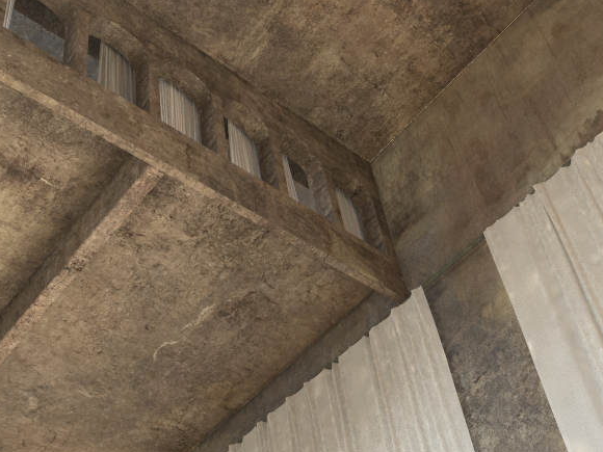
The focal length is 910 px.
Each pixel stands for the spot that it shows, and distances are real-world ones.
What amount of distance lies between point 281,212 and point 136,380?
3550mm

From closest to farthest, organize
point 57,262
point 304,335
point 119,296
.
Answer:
1. point 57,262
2. point 119,296
3. point 304,335

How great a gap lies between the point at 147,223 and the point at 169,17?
2.60m

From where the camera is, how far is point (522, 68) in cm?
1133

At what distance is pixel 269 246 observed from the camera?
10897 mm

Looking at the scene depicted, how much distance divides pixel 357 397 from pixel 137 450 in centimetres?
412

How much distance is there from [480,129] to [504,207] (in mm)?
1396

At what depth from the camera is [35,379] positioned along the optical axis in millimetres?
11896

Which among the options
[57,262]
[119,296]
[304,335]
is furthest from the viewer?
[304,335]

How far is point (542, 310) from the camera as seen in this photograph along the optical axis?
29.6 ft

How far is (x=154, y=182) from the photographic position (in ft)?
30.9

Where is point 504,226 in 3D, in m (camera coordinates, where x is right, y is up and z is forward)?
(2.23, 0.00, 10.01)

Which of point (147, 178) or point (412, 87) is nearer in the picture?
point (147, 178)

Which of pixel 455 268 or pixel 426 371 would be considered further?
pixel 455 268

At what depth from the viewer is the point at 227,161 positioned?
33.3 feet

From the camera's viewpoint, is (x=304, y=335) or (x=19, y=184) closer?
(x=19, y=184)

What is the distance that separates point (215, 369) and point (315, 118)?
11.9ft

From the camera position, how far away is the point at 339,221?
11092 mm

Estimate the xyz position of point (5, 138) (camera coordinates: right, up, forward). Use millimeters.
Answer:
(-2988, 864, 9512)

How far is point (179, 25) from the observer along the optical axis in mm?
11390

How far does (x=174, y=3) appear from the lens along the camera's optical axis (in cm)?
1120

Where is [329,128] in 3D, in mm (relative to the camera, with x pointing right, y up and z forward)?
(377, 1304, 12615)

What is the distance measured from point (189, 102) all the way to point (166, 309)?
2522 mm
